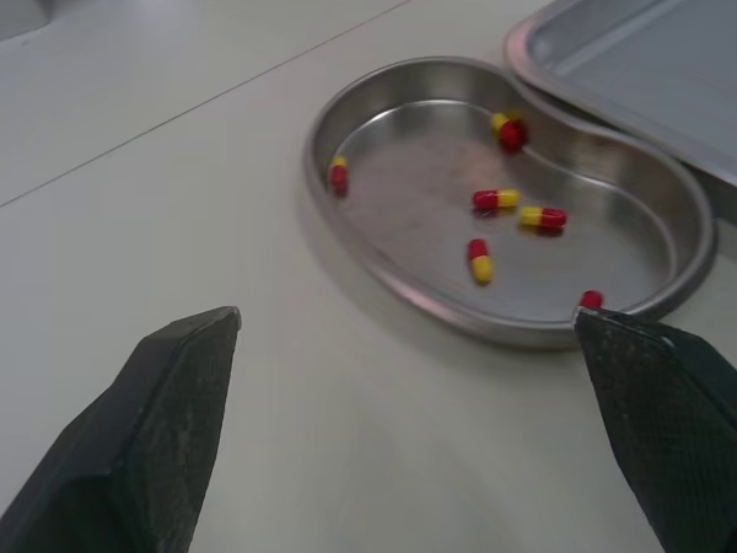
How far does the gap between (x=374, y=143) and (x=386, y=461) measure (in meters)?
0.161

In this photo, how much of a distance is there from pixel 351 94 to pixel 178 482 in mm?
218

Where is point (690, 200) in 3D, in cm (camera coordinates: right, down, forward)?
(11.6, -2.7, 17.3)

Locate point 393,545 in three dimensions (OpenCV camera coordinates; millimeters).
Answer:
(7, 77, 138)

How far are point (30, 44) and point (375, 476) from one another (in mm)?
483

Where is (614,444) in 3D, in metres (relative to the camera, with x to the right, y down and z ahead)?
(0.045, 0.031, 0.088)

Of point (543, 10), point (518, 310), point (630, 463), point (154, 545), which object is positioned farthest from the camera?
point (543, 10)

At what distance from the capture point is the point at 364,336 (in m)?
0.181

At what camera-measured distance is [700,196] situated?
0.559 ft

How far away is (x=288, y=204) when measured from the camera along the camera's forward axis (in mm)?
234

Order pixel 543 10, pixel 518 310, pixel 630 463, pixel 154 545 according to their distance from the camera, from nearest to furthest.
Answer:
pixel 154 545 → pixel 630 463 → pixel 518 310 → pixel 543 10

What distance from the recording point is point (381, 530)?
0.461 feet

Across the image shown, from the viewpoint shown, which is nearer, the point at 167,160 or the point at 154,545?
the point at 154,545

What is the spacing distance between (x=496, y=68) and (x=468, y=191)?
0.228 ft

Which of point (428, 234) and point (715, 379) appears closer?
point (715, 379)

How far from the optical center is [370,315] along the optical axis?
187mm

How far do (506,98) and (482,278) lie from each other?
10.2 centimetres

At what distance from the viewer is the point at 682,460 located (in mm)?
69

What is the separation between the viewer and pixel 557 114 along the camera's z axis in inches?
8.48

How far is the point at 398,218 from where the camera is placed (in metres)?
0.219

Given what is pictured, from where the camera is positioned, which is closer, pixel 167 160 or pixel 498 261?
pixel 498 261

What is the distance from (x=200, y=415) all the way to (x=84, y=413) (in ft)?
0.063

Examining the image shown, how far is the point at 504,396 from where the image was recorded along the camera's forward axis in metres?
0.158
